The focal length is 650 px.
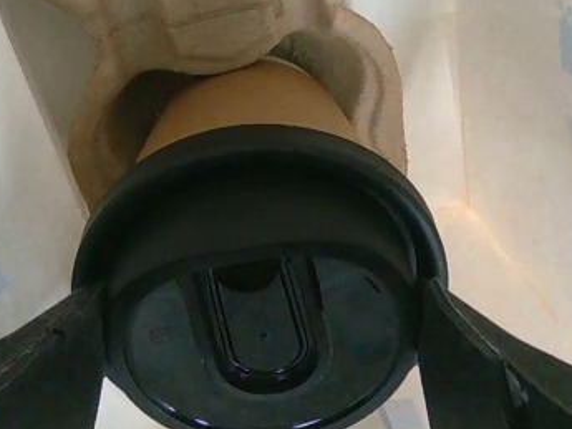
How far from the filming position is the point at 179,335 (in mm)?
137

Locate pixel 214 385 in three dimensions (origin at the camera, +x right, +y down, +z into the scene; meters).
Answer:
(-0.016, 0.038, 0.144)

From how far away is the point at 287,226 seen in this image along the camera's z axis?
124 millimetres

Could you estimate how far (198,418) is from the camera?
150 millimetres

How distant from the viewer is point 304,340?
142mm

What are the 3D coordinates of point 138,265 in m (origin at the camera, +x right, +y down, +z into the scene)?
(-0.029, 0.010, 0.127)

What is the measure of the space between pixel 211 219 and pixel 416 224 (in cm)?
4.6

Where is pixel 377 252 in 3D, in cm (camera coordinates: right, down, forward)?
(1.8, 0.7, 12.9)

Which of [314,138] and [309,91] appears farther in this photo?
[309,91]

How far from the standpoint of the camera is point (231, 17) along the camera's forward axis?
176mm

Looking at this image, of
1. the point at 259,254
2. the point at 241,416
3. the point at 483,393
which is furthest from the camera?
the point at 241,416

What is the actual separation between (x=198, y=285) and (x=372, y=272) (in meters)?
0.035

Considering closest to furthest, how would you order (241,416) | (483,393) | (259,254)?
(483,393) → (259,254) → (241,416)

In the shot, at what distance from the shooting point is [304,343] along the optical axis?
0.143 meters

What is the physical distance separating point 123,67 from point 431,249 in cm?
9.8

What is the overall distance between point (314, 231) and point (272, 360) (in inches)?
1.47

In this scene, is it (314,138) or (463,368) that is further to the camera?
(314,138)

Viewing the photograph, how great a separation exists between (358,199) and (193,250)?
0.121 feet

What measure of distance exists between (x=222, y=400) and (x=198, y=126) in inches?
2.45

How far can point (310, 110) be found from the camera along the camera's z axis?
15.6cm

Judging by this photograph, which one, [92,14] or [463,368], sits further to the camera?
[92,14]

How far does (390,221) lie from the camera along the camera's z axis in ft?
0.460

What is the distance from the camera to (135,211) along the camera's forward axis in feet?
0.447
